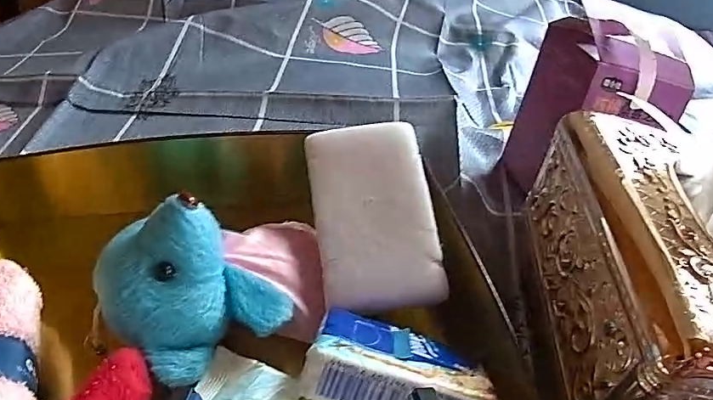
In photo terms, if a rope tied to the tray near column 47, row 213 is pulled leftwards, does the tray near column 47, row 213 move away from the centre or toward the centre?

away from the centre

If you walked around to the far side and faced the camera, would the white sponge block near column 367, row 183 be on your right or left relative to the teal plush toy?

left

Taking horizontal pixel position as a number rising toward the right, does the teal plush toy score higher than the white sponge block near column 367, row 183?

no

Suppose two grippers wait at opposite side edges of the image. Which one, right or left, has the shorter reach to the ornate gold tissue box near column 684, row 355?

right

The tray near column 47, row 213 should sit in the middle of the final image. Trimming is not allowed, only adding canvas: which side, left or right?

left

